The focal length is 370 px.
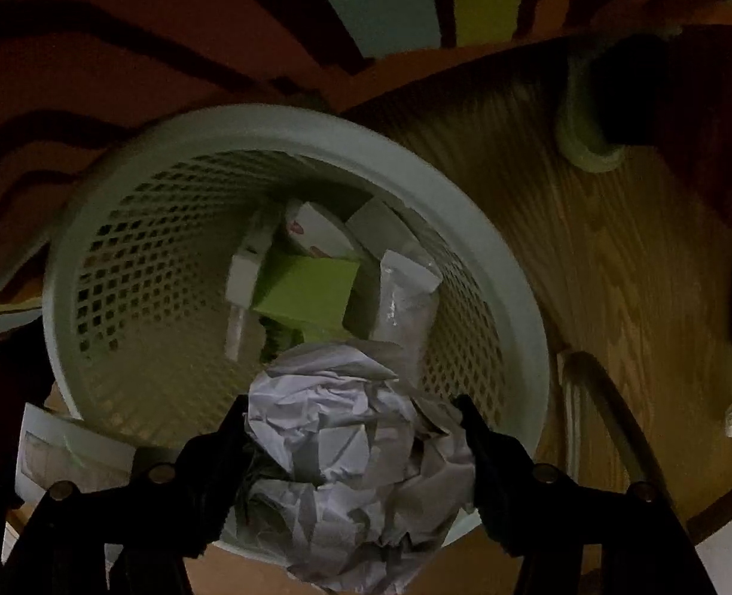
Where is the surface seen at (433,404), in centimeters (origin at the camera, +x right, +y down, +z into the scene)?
(1.9, 2.9, 9.7)

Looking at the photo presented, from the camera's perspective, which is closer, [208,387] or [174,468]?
[174,468]

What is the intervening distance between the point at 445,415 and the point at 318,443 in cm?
3.6

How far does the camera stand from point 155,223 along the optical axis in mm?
197

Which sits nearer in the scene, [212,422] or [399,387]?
[399,387]

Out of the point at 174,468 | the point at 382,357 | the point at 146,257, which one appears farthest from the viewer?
the point at 146,257

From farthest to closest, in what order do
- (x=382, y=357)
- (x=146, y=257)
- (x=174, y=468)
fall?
(x=146, y=257)
(x=382, y=357)
(x=174, y=468)

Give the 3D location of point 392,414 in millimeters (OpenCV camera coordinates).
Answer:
(7, 30, 89)

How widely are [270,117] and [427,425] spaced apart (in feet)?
0.387

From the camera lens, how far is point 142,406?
0.672 feet

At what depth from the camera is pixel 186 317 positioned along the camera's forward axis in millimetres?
257

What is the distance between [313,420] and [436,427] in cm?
3.2

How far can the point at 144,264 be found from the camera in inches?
8.19

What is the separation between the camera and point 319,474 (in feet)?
0.273

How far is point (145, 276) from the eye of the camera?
213 mm

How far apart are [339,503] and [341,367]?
4.0cm

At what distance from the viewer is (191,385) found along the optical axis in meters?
0.245

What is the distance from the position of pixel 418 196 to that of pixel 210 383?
21.4 centimetres

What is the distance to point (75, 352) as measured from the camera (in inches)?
6.21

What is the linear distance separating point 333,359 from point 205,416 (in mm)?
185

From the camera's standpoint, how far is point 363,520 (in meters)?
0.075

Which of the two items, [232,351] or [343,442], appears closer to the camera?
[343,442]

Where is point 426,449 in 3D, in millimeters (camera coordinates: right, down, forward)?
(15, 38, 85)
